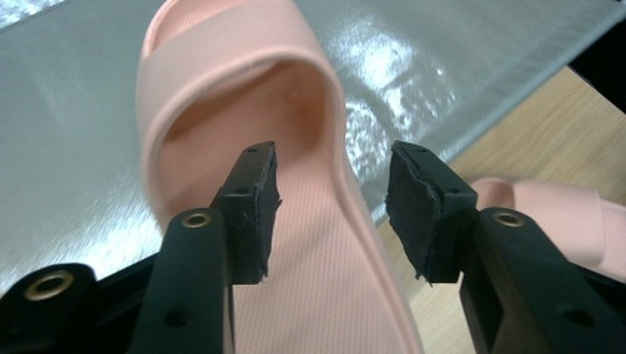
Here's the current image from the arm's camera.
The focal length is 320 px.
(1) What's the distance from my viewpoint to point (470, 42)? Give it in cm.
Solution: About 22.5 cm.
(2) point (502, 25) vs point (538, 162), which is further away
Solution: Point (538, 162).
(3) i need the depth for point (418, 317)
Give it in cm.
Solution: About 33.5 cm.
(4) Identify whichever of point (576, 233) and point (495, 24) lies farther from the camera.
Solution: Point (576, 233).
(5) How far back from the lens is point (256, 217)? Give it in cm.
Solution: About 8.0 cm.
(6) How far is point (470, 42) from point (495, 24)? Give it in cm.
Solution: About 2.6 cm.
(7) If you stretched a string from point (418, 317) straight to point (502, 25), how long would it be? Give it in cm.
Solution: About 27.9 cm.
